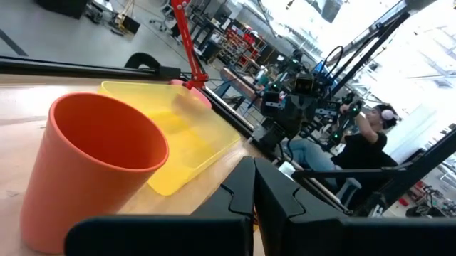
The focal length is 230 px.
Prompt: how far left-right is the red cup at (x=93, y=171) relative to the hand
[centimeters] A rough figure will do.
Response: left: 9

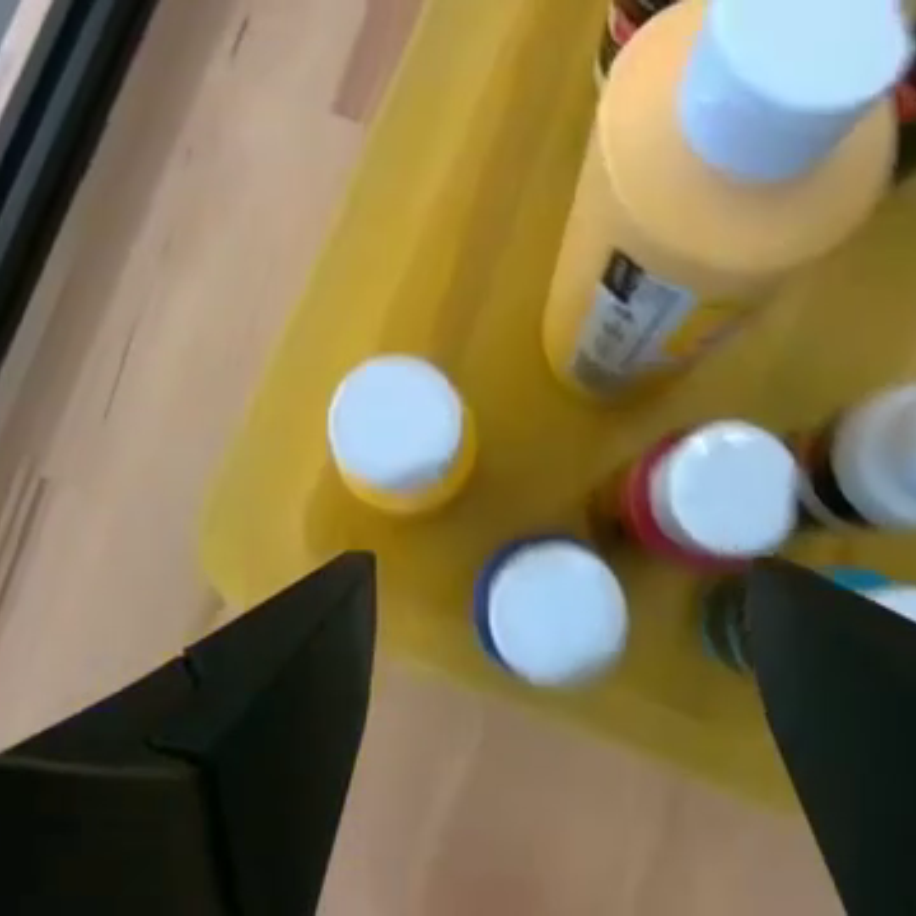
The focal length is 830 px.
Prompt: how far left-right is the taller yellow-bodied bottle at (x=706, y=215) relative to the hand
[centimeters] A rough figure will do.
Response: right: 2

